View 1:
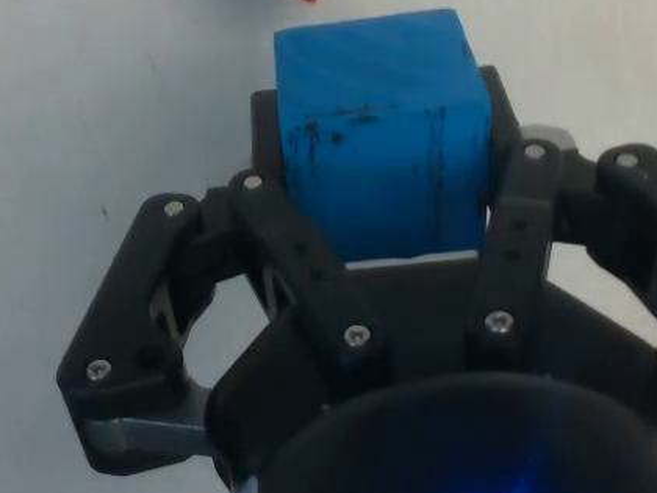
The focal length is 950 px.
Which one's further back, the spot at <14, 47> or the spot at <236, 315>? the spot at <236, 315>
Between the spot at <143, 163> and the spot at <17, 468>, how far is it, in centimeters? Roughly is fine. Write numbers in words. nineteen centimetres
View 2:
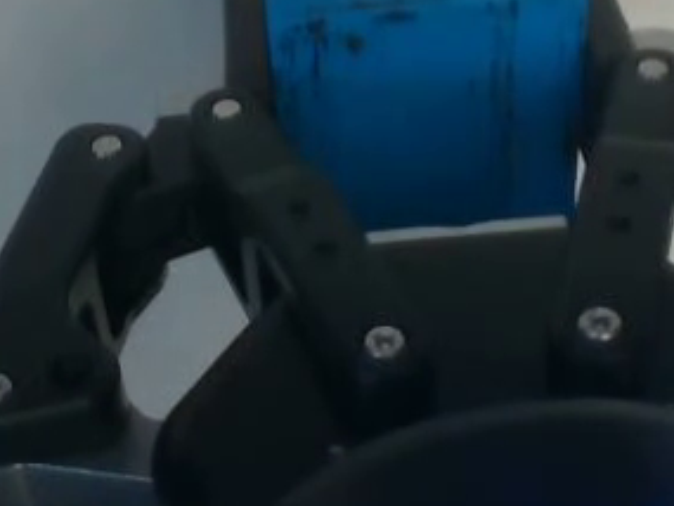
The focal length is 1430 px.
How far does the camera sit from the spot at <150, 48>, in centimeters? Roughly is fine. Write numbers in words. thirty-six centimetres
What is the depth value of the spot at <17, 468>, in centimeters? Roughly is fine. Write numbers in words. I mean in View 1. forty-eight centimetres
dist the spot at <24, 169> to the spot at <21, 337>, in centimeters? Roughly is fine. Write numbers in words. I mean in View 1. nine centimetres
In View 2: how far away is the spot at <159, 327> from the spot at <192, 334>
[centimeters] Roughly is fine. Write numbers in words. one centimetre
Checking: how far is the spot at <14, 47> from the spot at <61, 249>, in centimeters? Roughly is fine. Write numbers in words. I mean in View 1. nine centimetres
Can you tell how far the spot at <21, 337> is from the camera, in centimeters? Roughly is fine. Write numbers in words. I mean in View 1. forty-four centimetres
